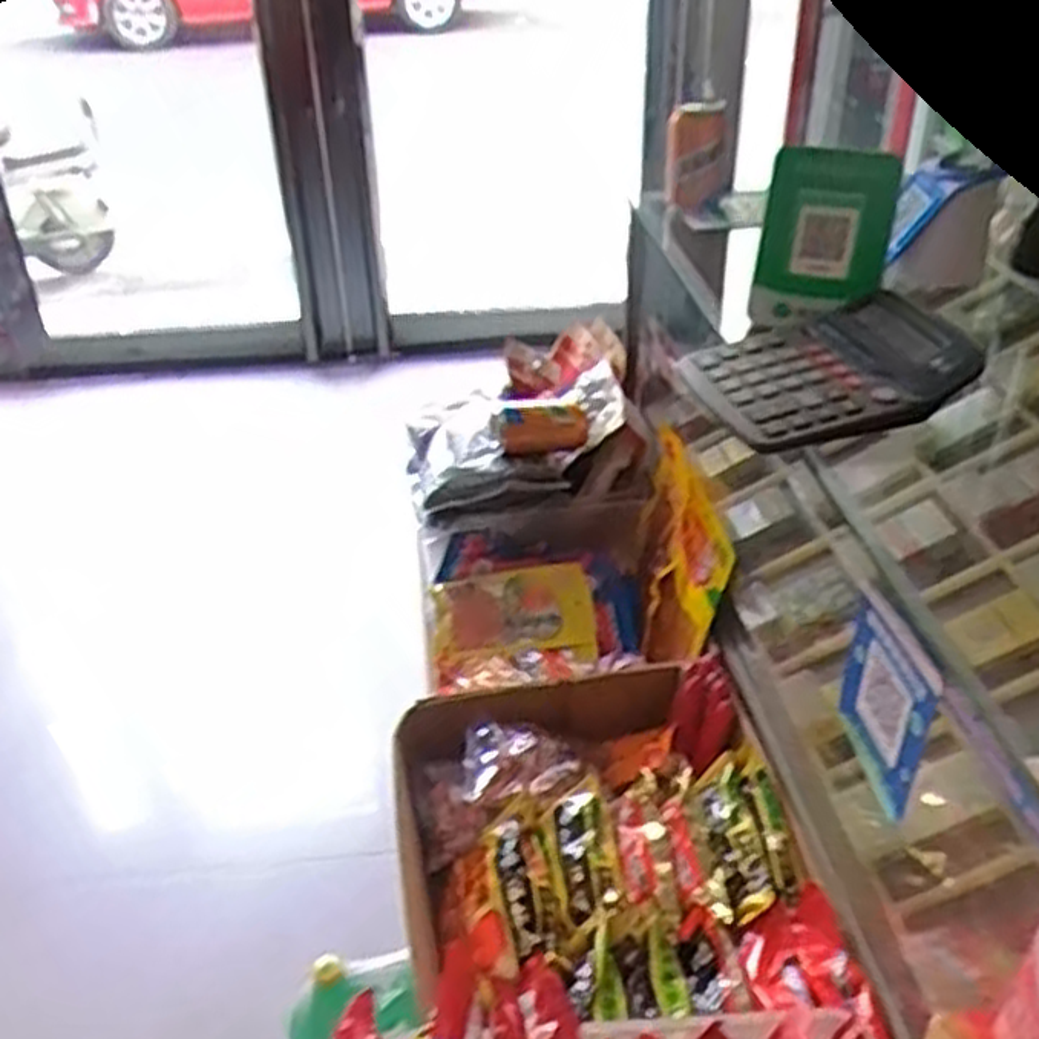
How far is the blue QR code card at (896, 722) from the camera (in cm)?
68.8
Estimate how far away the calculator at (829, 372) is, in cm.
82.2
